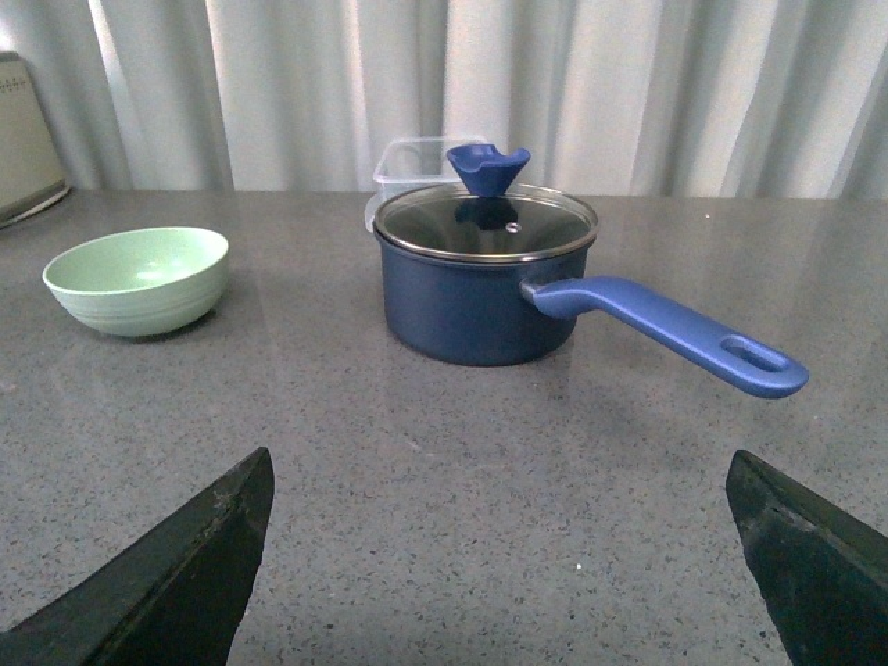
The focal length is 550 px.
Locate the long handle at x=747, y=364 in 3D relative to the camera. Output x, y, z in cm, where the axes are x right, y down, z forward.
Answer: [12.8, 1.0, 23.3]
